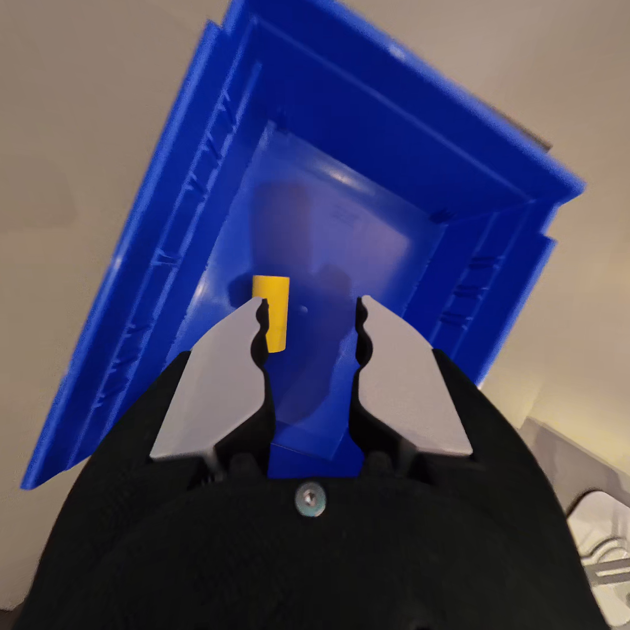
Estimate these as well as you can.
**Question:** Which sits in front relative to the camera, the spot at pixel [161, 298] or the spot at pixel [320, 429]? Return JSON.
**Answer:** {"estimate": "spot at pixel [161, 298]"}

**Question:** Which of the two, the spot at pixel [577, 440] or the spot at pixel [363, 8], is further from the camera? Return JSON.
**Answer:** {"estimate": "spot at pixel [577, 440]"}

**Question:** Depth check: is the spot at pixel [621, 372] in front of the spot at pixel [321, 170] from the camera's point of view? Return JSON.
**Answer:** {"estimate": false}

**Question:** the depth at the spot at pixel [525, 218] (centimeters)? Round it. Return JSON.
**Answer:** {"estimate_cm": 18}

